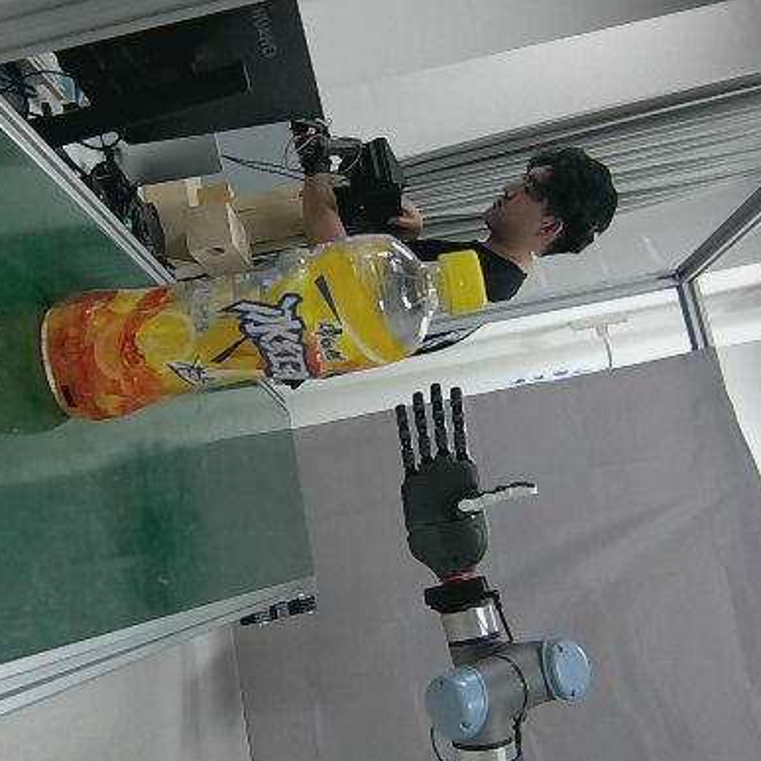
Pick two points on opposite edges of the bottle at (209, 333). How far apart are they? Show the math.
True size: about 21.7 cm
Edges: (45, 368), (482, 277)
Size in the image = sqrt((482 - 45)^2 + (368 - 277)^2) = 446 px
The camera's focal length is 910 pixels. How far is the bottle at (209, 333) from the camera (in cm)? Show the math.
Distance from the camera = focal length * true size / size in the image = 910 * 21.7 / 446 = 44.3 cm
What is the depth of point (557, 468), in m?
1.577
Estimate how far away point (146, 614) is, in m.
0.533
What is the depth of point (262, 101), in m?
1.315
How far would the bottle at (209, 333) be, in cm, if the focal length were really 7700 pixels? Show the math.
Distance from the camera = focal length * true size / size in the image = 7700 * 21.7 / 446 = 374.6 cm
